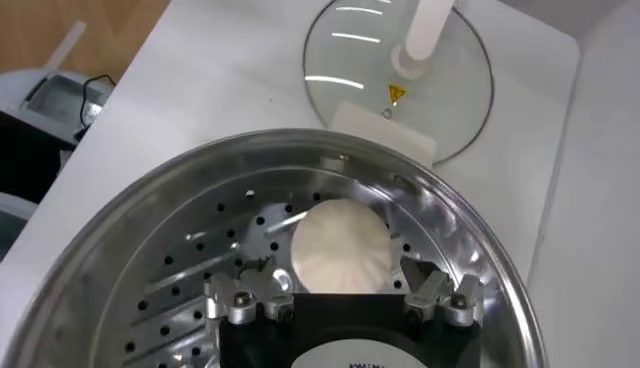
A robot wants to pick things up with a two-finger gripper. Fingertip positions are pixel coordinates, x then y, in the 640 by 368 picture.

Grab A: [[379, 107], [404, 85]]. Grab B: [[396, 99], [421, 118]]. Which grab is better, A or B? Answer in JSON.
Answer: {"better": "A", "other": "finger_hits_object"}

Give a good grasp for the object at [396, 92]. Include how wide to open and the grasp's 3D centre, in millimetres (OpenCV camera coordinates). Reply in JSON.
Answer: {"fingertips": [[379, 87], [406, 104]], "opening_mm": 44, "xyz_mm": [97, -129, 463]}

